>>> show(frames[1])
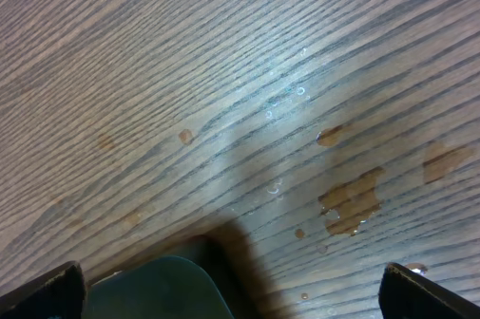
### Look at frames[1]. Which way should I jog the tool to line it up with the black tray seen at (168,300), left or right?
Left.

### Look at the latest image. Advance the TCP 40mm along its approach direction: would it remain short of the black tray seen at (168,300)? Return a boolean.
True

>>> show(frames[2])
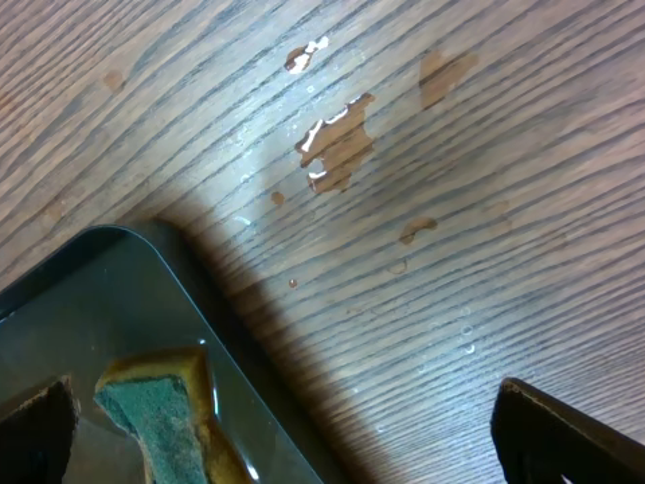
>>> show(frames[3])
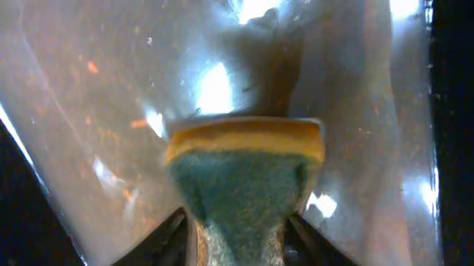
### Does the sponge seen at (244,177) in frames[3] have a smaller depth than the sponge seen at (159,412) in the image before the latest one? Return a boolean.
True

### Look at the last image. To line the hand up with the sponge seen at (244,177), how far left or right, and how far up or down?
Right: 3mm, up: 25mm.

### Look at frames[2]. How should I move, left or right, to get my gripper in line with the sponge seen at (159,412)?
Left.

